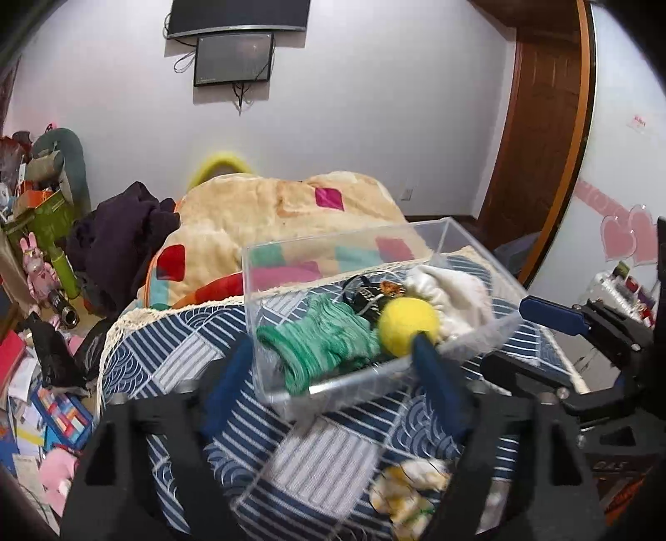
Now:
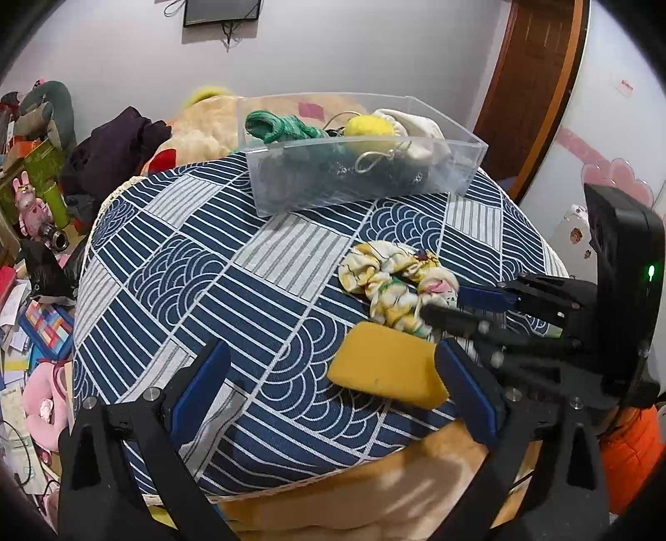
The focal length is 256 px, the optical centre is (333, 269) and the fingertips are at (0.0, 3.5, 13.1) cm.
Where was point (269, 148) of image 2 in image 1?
[293, 398]
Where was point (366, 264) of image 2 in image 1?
[397, 493]
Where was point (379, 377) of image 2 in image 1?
out of view
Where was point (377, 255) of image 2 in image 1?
[408, 480]
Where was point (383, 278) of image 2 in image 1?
[413, 508]
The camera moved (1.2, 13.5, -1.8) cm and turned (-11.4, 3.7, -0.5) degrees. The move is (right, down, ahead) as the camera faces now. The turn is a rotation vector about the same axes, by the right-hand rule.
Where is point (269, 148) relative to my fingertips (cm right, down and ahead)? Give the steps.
Match in image 1: (293, 398)
Lens distortion: too large to triangulate
Depth ≈ 16.7 cm
Right of the camera ≈ -4.7 cm
Down from the camera ≈ -8.7 cm
Offset = (right, down, depth) - fingertips = (-4.7, -8.7, 16.7) - (0.0, 3.5, 13.1) = (-4.7, -12.2, 3.6) cm
Would the fingertips close on that exact spot? no
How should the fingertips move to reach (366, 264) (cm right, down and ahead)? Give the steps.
Match in image 1: (397, 493)
Lens distortion: too large to triangulate
Depth ≈ 17.8 cm
Right of the camera = (x - centre x) · depth / focal length = (366 - 333) · 17.8 / 256 = 2.3 cm
Down from the camera = (y - centre y) · depth / focal length = (264 - 269) · 17.8 / 256 = -0.3 cm
Offset = (right, down, depth) - fingertips = (2.3, -0.3, 17.8) - (0.0, 3.5, 13.1) = (2.3, -3.8, 4.7) cm
Would the fingertips close on that exact spot? no
